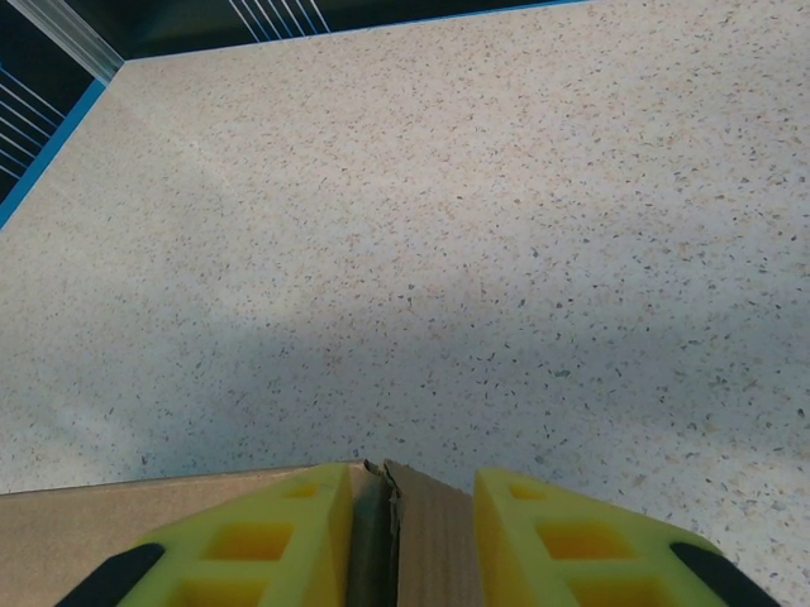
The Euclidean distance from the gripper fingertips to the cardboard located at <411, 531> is 1.1 centimetres.
